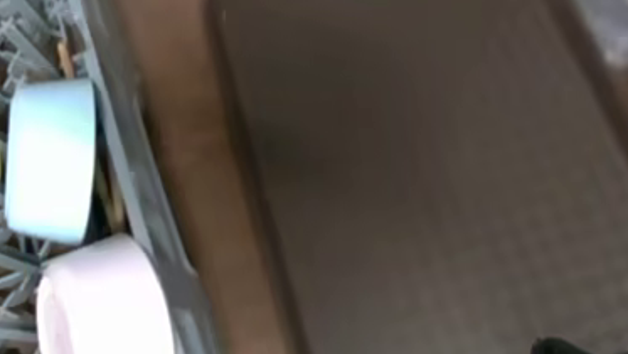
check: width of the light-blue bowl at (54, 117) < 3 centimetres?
No
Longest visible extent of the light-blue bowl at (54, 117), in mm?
102 millimetres
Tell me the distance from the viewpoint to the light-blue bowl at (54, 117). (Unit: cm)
34.1 centimetres
